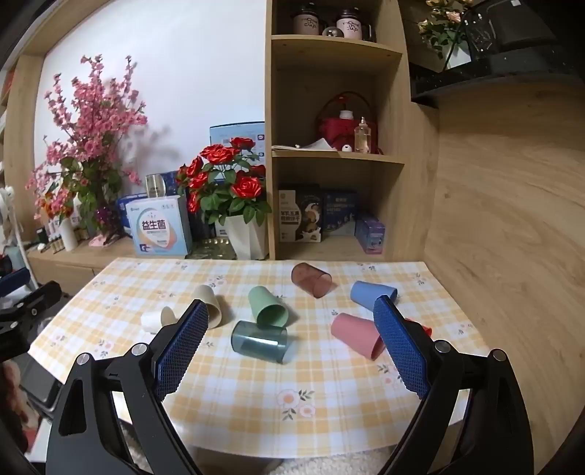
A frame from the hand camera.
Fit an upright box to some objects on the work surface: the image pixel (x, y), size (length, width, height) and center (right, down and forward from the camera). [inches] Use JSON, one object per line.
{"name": "dark green transparent cup", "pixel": [266, 342], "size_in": [3.8, 1.8, 2.6], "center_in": [-2.4, 8.0, 14.9]}

